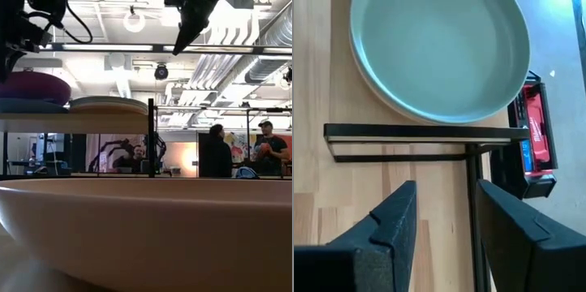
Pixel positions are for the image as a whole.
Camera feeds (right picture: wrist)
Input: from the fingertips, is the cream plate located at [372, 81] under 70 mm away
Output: No
